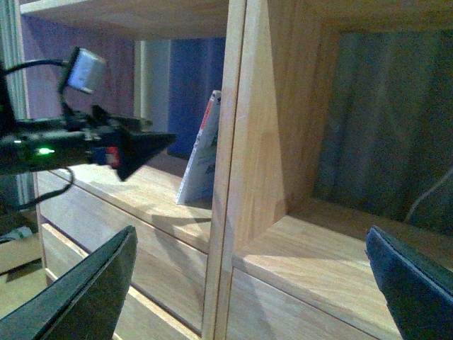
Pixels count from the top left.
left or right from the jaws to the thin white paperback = left
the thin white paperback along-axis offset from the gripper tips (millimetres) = 337
